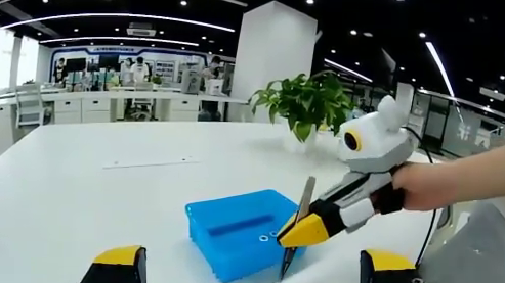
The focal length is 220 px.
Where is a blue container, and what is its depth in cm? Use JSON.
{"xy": [226, 226], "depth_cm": 32.6}
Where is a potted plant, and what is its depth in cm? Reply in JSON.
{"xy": [312, 101], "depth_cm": 71.7}
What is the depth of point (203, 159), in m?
0.617
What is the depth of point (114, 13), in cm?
310.0
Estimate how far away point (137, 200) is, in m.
0.353
